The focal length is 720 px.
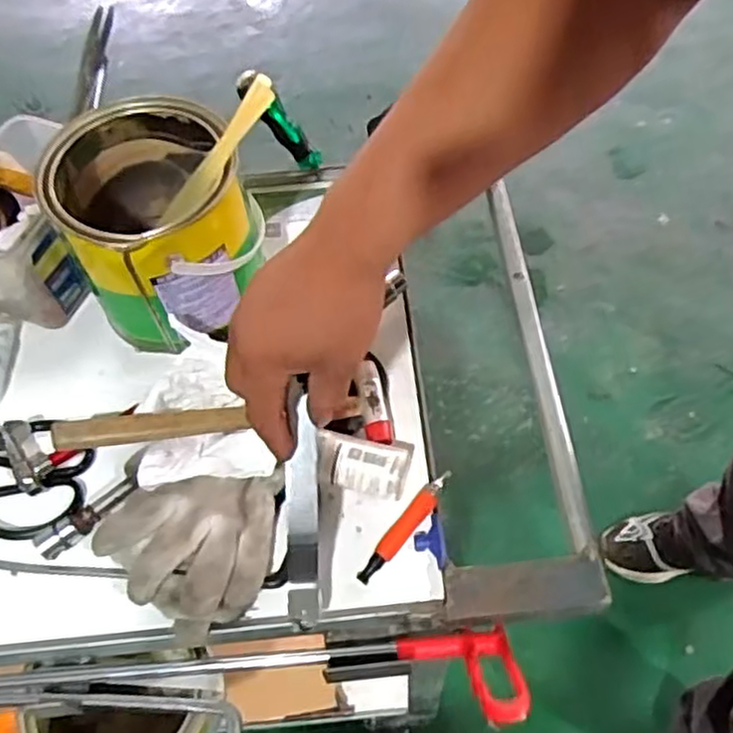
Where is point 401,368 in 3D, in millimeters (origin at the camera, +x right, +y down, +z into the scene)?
(32, 3, 645)

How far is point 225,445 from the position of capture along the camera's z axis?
584 mm

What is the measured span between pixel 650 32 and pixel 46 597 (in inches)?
22.26

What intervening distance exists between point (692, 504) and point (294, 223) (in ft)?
2.575

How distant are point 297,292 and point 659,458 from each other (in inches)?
42.28

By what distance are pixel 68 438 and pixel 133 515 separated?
83 millimetres

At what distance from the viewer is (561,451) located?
589 mm

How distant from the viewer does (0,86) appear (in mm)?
1749

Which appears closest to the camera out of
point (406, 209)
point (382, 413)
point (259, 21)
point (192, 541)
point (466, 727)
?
point (406, 209)

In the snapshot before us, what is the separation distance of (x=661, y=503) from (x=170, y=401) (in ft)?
3.105

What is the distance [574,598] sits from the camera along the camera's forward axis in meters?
0.515

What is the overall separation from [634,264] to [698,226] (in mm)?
184

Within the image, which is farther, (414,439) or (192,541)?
(414,439)

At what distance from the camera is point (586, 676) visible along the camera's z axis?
1120 mm

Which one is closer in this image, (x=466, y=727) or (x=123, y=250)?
(x=123, y=250)

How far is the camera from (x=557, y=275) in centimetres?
151.8

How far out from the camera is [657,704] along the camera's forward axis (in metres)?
1.097

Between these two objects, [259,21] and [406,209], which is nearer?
[406,209]

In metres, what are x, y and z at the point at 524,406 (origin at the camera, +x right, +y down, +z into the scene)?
(0.302, 0.077, 1.366)

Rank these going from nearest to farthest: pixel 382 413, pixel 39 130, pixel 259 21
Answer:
pixel 382 413
pixel 39 130
pixel 259 21

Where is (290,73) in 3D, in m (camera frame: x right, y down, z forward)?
(-0.193, -0.743, 1.881)

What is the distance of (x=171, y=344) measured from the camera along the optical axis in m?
0.644

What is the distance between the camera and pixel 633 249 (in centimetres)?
154.6
